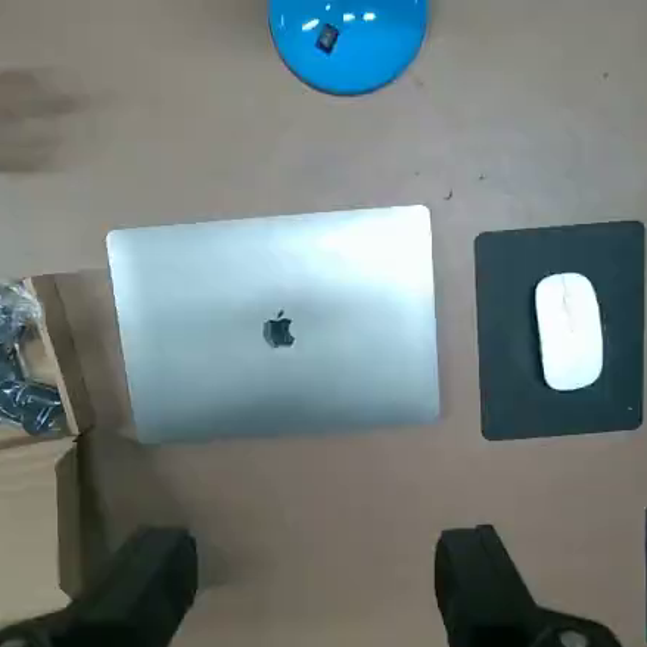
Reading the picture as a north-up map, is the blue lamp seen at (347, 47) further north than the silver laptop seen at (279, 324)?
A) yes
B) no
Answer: A
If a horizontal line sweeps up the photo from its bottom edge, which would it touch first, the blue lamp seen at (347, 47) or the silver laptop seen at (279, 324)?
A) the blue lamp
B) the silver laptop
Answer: B
